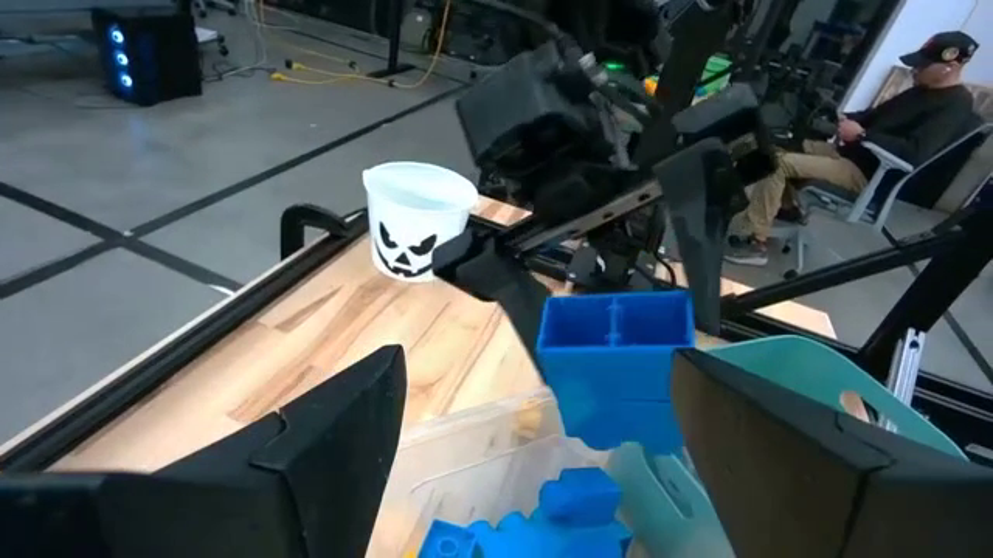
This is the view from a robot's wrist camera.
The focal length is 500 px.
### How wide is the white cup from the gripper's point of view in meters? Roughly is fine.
0.12 m

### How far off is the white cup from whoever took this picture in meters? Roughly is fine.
0.70 m

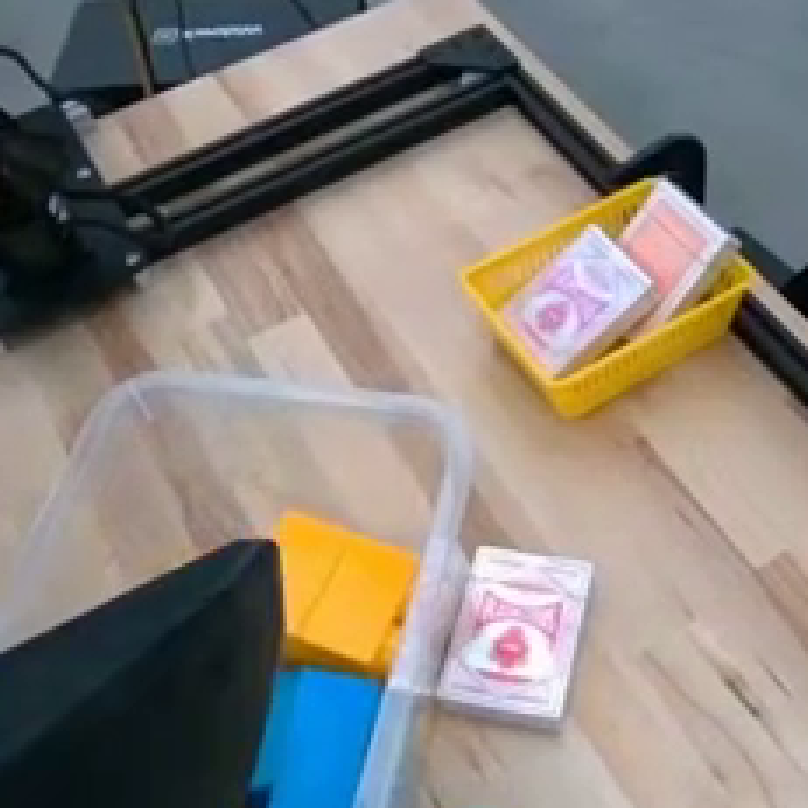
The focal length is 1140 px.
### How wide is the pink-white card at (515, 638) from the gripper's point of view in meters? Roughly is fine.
0.06 m

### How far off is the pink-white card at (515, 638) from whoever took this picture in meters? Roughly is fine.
0.61 m

